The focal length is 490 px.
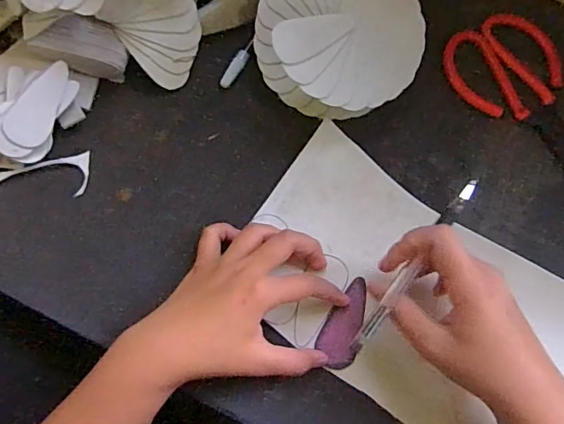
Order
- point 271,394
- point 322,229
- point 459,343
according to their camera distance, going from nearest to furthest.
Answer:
point 459,343, point 271,394, point 322,229

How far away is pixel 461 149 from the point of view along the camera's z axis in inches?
16.20

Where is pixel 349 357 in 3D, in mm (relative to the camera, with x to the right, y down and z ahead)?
(50, 108, 361)

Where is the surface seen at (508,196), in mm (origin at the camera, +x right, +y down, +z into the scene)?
(187, -13, 401)

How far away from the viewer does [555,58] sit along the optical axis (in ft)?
1.400

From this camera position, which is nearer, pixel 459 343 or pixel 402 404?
pixel 459 343

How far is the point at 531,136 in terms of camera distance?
41.3 centimetres

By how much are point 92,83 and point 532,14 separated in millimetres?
401

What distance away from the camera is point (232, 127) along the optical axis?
0.411 m

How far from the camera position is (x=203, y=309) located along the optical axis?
1.054ft

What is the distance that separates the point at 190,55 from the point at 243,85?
53 millimetres

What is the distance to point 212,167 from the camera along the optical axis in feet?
1.319

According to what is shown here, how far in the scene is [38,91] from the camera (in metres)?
0.367

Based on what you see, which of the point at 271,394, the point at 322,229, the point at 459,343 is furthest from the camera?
the point at 322,229

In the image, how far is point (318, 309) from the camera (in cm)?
37.0

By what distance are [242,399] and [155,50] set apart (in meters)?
0.285

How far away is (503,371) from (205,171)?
0.848 ft

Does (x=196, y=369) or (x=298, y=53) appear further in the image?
(x=298, y=53)

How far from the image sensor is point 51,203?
1.228ft

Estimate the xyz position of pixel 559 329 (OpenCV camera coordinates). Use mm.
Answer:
(208, 88, 364)

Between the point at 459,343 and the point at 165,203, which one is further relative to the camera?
the point at 165,203

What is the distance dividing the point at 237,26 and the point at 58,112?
0.165m

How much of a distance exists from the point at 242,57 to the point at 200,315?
22.7cm
